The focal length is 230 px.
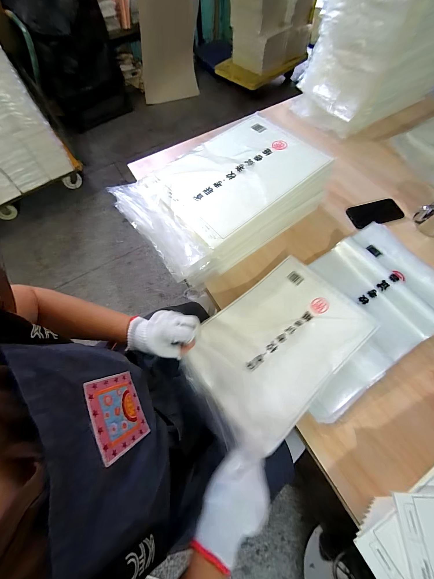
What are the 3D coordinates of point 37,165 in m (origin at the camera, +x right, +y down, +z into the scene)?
(-1.230, -0.849, 1.570)

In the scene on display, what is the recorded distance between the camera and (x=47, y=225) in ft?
6.093

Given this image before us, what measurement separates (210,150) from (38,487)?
2.131ft

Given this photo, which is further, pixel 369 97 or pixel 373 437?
pixel 369 97

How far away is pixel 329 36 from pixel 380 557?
1.220 metres

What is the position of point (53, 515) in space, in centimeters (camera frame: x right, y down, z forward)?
(-11.6, 16.1, 16.3)

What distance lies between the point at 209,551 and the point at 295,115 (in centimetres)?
119.8

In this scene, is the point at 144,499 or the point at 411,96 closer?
the point at 144,499

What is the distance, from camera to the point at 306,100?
2.842ft

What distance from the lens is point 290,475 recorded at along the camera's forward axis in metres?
0.499

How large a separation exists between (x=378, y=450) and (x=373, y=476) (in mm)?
46

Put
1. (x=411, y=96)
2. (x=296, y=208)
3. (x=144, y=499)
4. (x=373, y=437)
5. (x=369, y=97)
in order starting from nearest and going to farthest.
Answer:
(x=144, y=499) < (x=373, y=437) < (x=296, y=208) < (x=369, y=97) < (x=411, y=96)

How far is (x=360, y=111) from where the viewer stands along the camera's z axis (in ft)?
2.414

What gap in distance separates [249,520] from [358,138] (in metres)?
1.061

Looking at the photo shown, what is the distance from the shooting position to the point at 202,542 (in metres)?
0.286

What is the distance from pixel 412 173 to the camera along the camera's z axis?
28.10 inches

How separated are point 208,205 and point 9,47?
94.41 inches

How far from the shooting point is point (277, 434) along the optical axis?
1.324ft

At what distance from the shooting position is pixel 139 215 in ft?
1.542

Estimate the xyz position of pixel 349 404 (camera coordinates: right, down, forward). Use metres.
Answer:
(0.271, 0.234, 0.467)

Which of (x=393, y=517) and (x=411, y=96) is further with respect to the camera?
(x=411, y=96)

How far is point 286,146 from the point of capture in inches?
22.27

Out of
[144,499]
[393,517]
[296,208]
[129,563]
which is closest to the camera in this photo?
[129,563]
